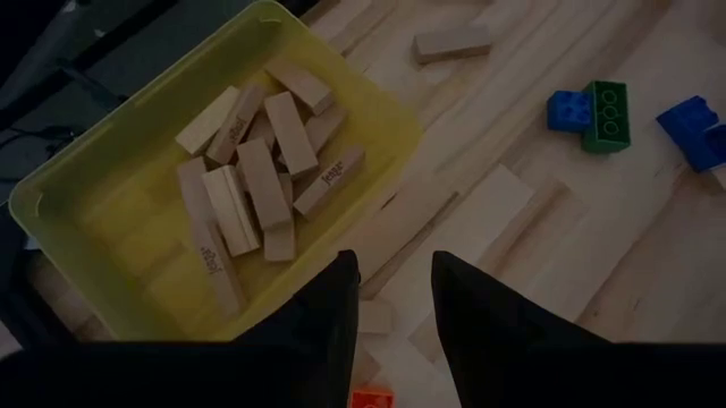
Give the along-axis distance from the fingertip plane to the yellow tray at pixel (149, 228). I need it in centimetres.
19.6
Should the TCP slide left or right to align with the yellow tray at pixel (149, 228)?
left
